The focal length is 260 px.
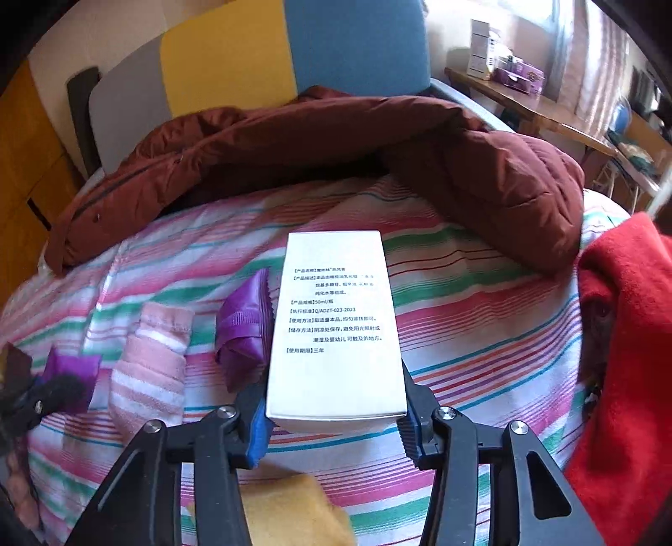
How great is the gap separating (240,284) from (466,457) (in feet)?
0.568

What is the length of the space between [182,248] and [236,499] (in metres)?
0.228

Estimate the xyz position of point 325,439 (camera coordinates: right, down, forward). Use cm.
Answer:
(-0.5, 8.3, 13.0)

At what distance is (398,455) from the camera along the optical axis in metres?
0.122

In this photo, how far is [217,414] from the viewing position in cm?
7.4

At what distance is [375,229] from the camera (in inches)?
7.86

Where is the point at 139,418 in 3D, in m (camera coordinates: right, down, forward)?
(-0.115, 0.073, 0.105)

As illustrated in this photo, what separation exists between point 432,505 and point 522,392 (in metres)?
0.128

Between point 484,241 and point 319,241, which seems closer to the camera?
point 319,241

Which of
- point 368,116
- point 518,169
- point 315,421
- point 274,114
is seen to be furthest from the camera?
point 274,114

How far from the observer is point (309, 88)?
50.5cm

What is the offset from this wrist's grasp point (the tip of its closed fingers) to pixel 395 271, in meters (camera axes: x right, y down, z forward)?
(0.042, -0.053, 0.053)

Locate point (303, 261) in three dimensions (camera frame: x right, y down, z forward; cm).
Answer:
(-1.5, -1.5, 11.9)

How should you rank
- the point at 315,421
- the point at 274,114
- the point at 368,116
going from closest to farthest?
the point at 315,421 → the point at 368,116 → the point at 274,114

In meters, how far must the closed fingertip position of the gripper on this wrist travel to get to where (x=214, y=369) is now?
0.085

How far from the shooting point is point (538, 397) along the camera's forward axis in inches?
4.74

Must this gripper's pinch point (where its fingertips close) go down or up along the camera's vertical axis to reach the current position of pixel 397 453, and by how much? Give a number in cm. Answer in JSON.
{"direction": "down", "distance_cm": 5.3}

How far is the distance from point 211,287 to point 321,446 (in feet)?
0.456

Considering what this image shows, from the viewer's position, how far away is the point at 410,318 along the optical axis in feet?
0.537

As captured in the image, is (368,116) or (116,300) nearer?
(368,116)

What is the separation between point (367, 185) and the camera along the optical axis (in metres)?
0.227

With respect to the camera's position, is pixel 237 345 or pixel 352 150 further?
pixel 352 150

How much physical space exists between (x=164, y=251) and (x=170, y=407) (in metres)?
0.162

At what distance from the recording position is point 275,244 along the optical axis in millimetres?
194

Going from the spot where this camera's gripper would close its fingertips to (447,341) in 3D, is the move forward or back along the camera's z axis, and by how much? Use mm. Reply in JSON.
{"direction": "forward", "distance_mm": 24}

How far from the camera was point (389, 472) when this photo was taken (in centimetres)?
11.7

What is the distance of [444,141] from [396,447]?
0.197 metres
